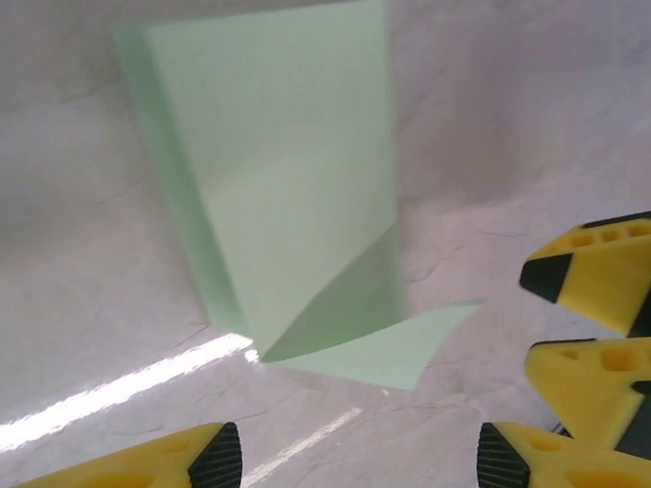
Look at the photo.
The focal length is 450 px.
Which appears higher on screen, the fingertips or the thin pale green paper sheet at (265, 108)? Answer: the thin pale green paper sheet at (265, 108)
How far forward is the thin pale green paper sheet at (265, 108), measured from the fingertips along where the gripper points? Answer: 94 mm
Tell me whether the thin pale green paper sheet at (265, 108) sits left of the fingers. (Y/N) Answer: Y
